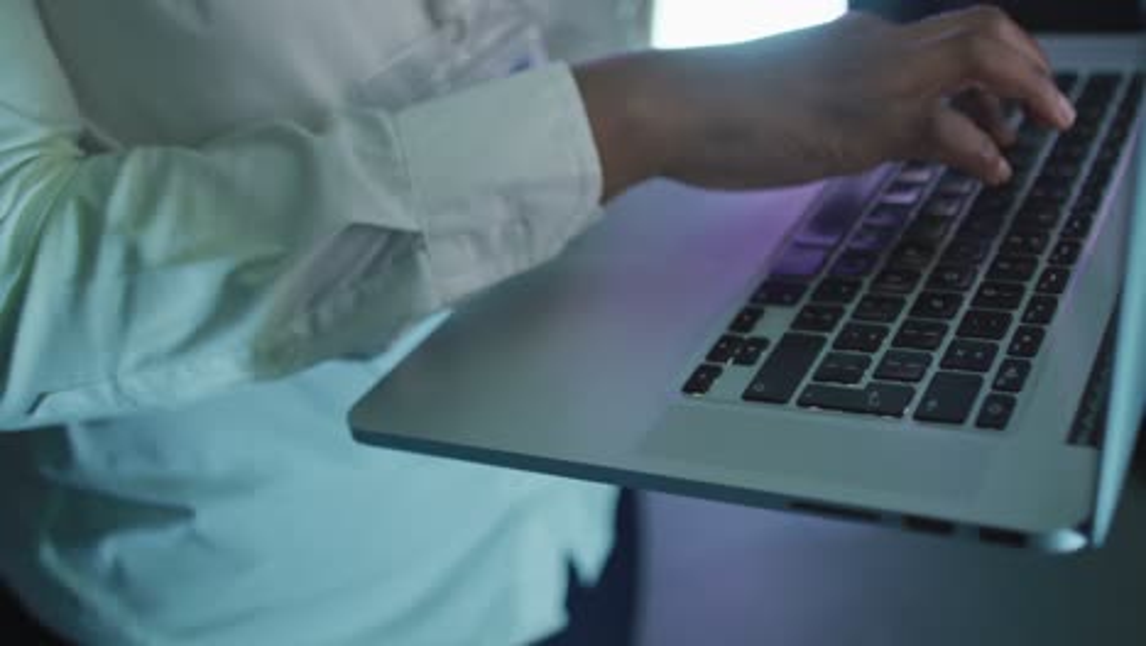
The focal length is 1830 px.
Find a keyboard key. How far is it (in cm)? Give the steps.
Location: (860, 400)
Edge pixels: (799, 400), (909, 400)
Size in pixels = 909 − 799 = 110 px
Actual size ≈ 3.5 cm
Depth = focal length × actual size ÷ size in pixels = 1830 × 3.5 ÷ 110 = 58.2 cm
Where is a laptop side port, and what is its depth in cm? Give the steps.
Location: (833, 512)
Edge pixels: (789, 505), (877, 519)
Size in pixels = √((877 − 789)² + (519 − 505)²) = 89 px
Actual size ≈ 2.7 cm
Depth = focal length × actual size ÷ size in pixels = 1830 × 2.7 ÷ 89 = 55.5 cm
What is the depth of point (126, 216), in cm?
59.8
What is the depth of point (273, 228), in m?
0.60
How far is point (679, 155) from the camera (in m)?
0.64
